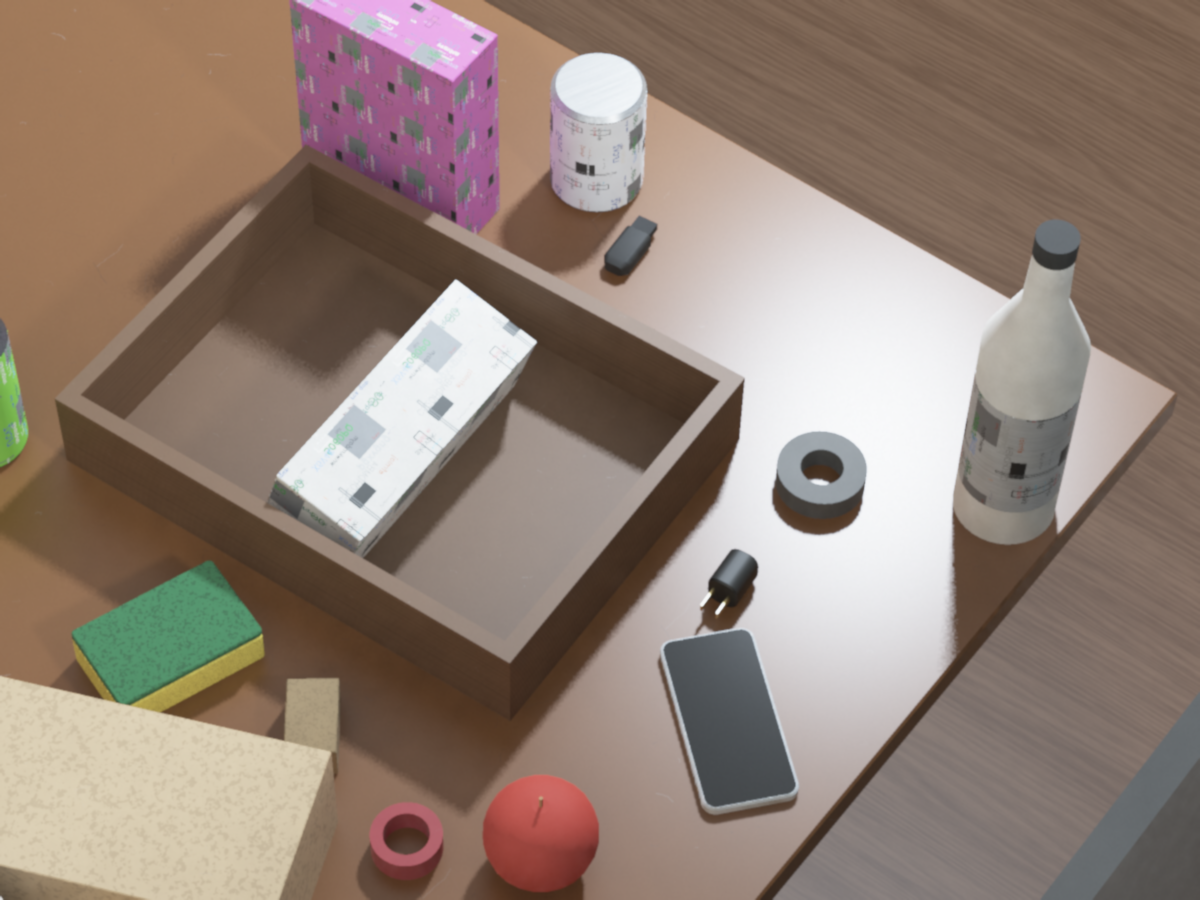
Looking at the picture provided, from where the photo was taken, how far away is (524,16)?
3809mm

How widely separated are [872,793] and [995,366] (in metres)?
1.070

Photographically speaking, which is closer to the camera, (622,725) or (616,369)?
(622,725)

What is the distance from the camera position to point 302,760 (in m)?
2.096

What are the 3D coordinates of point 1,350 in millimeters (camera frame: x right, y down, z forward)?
(-426, -71, 2264)

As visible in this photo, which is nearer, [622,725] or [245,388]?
[622,725]

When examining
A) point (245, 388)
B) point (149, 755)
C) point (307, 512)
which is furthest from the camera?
point (245, 388)

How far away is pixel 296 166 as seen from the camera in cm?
243.2

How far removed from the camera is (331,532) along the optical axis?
224.6 cm

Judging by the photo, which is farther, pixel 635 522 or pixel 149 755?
pixel 635 522

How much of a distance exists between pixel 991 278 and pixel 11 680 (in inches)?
67.20

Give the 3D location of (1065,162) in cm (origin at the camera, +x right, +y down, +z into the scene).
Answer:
(53.9, -33.3, 368.4)

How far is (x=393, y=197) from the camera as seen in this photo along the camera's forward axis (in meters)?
2.415

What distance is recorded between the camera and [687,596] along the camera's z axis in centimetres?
229.2

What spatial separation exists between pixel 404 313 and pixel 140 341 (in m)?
0.215

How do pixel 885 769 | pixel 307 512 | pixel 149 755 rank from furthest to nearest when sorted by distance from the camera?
pixel 885 769, pixel 307 512, pixel 149 755

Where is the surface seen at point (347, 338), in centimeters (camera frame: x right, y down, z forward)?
(-19.2, -8.5, 242.4)

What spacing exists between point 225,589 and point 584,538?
0.869 feet

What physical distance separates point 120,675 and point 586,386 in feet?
1.409

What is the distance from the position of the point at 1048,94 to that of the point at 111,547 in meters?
1.758

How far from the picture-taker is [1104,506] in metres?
3.391

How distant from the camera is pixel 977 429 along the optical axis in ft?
7.366

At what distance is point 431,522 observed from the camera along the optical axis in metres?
2.323
